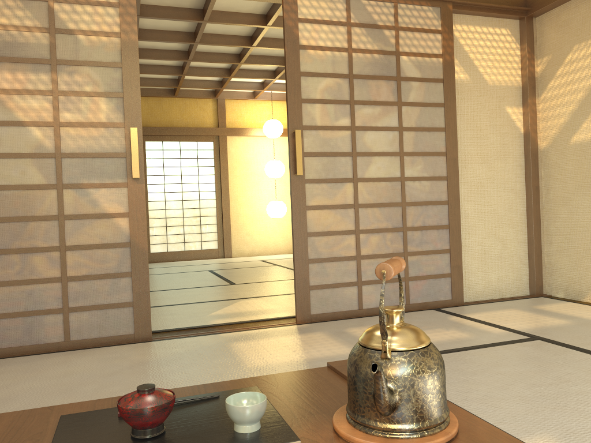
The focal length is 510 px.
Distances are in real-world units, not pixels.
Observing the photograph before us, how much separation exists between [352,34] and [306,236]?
1.45 meters

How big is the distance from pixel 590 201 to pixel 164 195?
22.7 feet

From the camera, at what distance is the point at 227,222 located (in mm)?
9302

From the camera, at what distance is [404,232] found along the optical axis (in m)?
3.68

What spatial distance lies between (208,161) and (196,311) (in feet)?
18.4

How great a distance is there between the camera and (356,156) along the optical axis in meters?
3.56

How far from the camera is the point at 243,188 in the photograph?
9448 millimetres

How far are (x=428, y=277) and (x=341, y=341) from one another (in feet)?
3.76

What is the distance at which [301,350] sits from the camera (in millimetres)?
2715

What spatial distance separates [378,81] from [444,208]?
41.1 inches

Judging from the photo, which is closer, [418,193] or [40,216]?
[40,216]

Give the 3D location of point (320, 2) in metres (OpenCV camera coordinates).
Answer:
(0.17, -1.49, 3.49)

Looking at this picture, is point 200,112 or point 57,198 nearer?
point 57,198

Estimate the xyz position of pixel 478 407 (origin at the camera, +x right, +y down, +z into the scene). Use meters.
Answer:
(0.66, 0.67, 1.84)

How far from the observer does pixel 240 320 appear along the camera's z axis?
11.8 ft

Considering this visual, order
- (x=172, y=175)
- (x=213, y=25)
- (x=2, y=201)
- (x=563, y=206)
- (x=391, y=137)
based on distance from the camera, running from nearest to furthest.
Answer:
(x=2, y=201)
(x=391, y=137)
(x=563, y=206)
(x=213, y=25)
(x=172, y=175)

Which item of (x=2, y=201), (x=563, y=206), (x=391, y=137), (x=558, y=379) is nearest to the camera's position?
(x=558, y=379)

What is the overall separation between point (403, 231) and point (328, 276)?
2.16ft

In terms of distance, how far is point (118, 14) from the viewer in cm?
308

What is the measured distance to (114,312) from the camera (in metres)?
3.07

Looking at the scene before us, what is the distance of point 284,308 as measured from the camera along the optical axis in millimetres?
3965

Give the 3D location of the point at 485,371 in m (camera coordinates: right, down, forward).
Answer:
(0.83, 0.66, 2.24)

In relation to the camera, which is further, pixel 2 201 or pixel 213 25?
pixel 213 25
